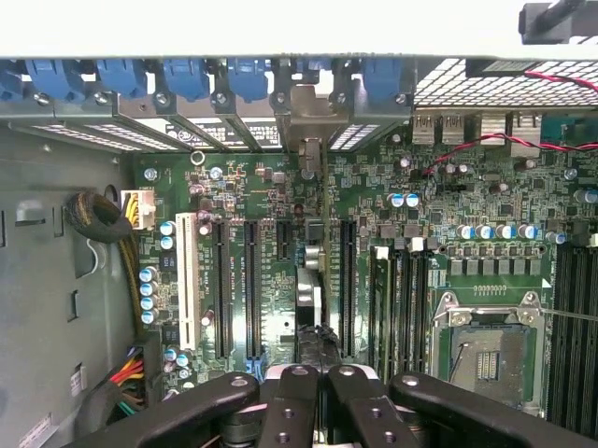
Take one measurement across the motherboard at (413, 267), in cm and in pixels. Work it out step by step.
Physical span ≈ 29.5 cm
Endpoints: (140, 247), (589, 281)
Apparent span = √((589 − 140)² + (281 − 247)²) = 450 px
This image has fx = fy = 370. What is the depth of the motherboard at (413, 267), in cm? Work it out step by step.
Distance = focal length × physical span / apparent span = 370 × 29.5 / 450 = 24.3 cm
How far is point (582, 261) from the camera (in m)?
0.239
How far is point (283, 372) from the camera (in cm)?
10.9
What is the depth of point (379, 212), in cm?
23.7
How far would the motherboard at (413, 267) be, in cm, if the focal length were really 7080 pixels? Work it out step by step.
Distance = focal length × physical span / apparent span = 7080 × 29.5 / 450 = 464.1 cm
